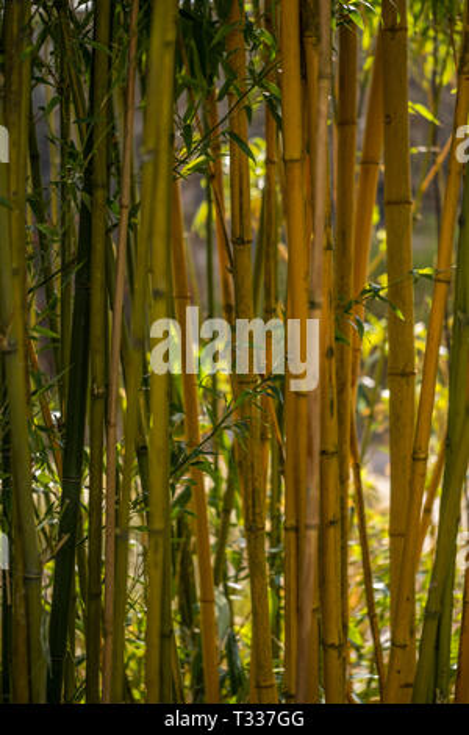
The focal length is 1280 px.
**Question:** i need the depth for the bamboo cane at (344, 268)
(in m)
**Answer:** 2.40 m

